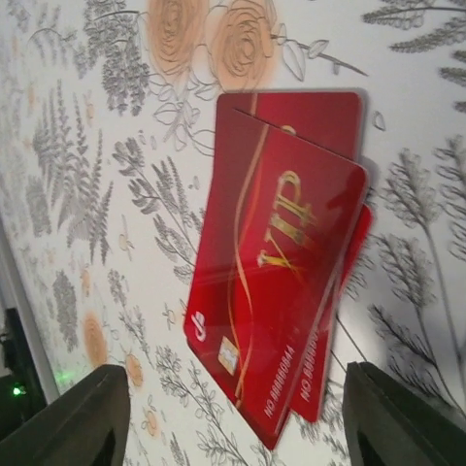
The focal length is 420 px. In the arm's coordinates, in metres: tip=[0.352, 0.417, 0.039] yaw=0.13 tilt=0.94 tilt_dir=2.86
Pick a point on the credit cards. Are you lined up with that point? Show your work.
Credit cards: pixel (276, 262)
Spot straight below the gripper: (313, 358)
Gap right in the image ~ -0.013 m
Gap up in the image ~ 0.024 m
Image right, in the arm's axes = (cos(yaw), sin(yaw)) = (cos(0.13), sin(0.13)) = (0.992, 0.130)
Image up, in the arm's axes = (-sin(yaw), cos(yaw)) = (-0.130, 0.992)
Move = gap right * image right + gap up * image up = -0.013 * (0.992, 0.130) + 0.024 * (-0.130, 0.992) = (-0.016, 0.022) m
Target = tip + move = (0.352, 0.417) + (-0.016, 0.022) = (0.336, 0.439) m
Distance to move = sqrt((-0.016)**2 + 0.022**2) = 0.027 m
Lined up (within 0.02 m)? 0.027 >= 0.02, so no
